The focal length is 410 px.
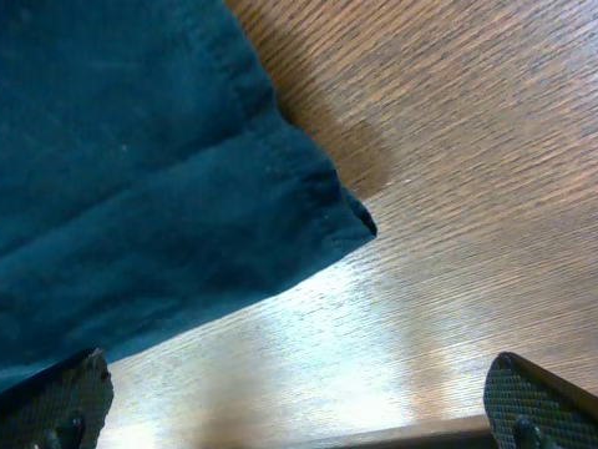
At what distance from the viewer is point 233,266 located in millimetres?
171

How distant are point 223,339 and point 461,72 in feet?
0.593

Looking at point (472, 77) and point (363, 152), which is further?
point (363, 152)

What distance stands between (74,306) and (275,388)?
0.418 ft

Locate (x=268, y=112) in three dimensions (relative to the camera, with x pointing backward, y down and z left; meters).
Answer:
(-0.125, -0.034, 0.009)

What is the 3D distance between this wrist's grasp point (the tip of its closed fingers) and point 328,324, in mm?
104

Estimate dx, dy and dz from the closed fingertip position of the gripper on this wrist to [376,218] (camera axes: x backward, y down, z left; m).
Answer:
(-0.052, -0.037, -0.029)

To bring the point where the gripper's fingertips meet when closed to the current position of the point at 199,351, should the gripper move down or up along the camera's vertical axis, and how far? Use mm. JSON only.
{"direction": "down", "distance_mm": 41}

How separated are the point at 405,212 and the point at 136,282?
12.7 centimetres

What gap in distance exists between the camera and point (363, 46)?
108 millimetres

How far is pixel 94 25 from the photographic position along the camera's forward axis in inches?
4.65

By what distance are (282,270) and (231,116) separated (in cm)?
6.6

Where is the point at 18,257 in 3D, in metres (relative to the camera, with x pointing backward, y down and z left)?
(-0.191, 0.016, 0.134)

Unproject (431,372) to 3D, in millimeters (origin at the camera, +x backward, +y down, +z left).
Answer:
(-207, 76, -68)

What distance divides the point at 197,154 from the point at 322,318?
10.0cm

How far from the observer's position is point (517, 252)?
144 millimetres

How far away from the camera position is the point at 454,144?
12.2cm

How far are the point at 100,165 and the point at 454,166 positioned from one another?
0.126 m

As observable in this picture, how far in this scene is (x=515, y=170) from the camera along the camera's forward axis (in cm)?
12.3

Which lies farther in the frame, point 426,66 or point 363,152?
point 363,152

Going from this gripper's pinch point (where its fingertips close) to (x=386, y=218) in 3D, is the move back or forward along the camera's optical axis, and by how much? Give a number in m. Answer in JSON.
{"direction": "forward", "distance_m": 0.051}

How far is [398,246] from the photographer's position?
15.4 centimetres

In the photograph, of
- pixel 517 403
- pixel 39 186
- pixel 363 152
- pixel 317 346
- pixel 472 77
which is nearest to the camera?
pixel 517 403

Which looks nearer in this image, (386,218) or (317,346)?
(386,218)

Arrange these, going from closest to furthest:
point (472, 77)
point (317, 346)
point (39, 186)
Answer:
1. point (472, 77)
2. point (39, 186)
3. point (317, 346)

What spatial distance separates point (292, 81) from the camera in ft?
0.391

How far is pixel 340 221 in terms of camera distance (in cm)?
14.2
